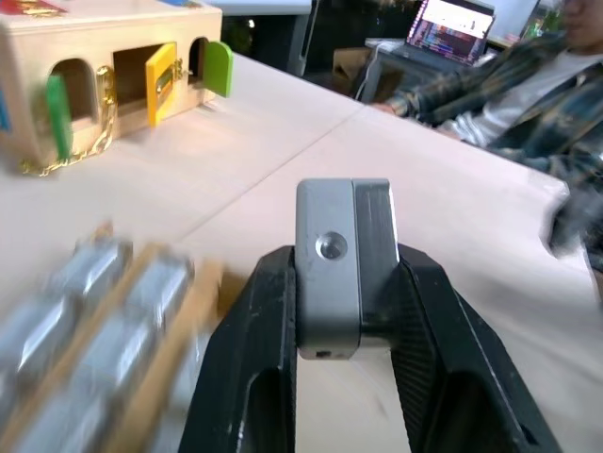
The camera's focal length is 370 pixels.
the surface at [113, 347] depth (from camera): 190 mm
the surface at [98, 123] depth (from camera): 387 mm
the surface at [301, 205] depth (from camera): 92 mm
the surface at [40, 361] depth (from camera): 174 mm
